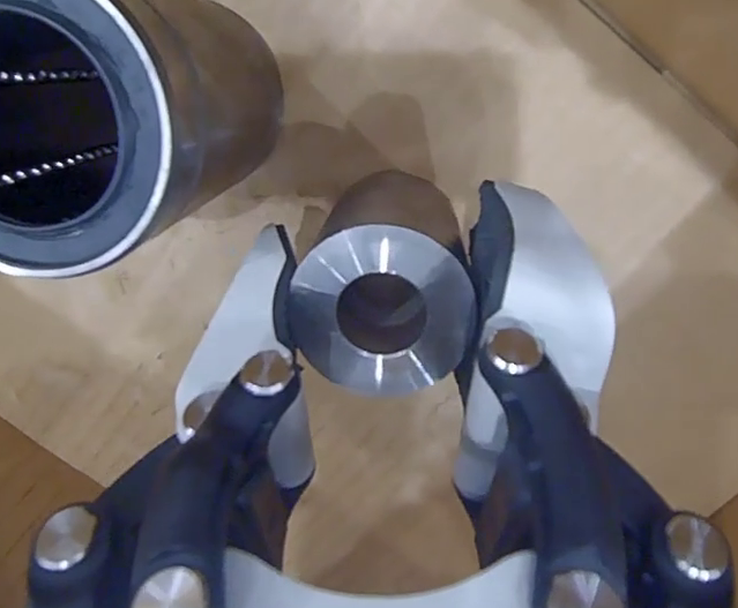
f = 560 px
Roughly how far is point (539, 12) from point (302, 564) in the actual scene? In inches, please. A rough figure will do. ~8 in.
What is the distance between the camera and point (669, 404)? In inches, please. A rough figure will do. ~6 in.
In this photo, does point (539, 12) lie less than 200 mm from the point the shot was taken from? Yep.
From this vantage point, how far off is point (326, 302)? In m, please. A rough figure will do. ~0.10 m.
